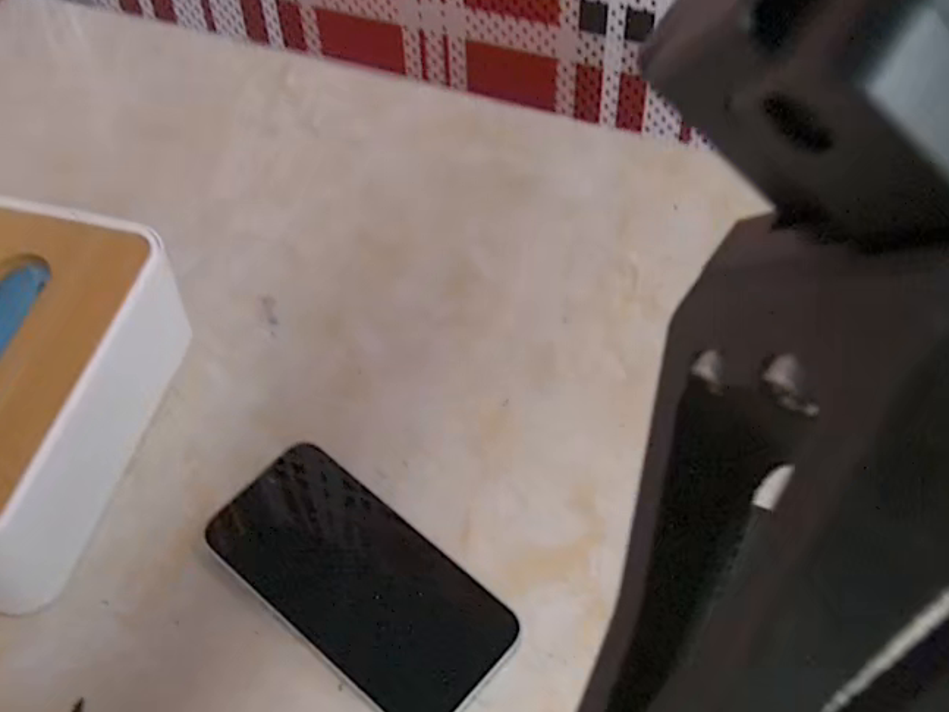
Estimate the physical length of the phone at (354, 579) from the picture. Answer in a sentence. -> Judging from the image, the phone at (354, 579) is about 143 millimeters long.
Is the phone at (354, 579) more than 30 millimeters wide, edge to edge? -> yes
